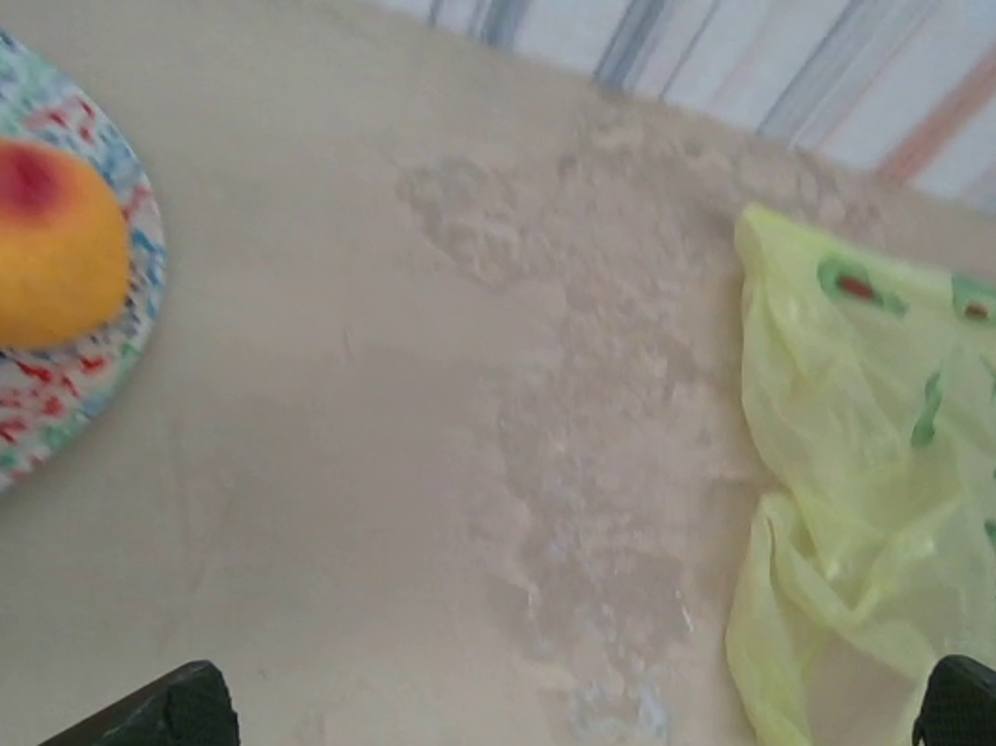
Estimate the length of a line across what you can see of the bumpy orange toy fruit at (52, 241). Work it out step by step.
Physical span ≈ 5.8 cm
Edge pixels: (52, 148), (52, 344)
Apparent span = 344 − 148 = 196 px
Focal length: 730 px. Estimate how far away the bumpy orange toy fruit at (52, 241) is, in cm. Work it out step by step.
Distance = focal length × physical span / apparent span = 730 × 5.8 / 196 = 21.6 cm
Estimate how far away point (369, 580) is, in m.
0.255
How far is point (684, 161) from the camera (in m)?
0.477
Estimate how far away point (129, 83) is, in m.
0.316
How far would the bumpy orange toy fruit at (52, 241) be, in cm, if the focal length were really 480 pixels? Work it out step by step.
Distance = focal length × physical span / apparent span = 480 × 5.8 / 196 = 14.2 cm
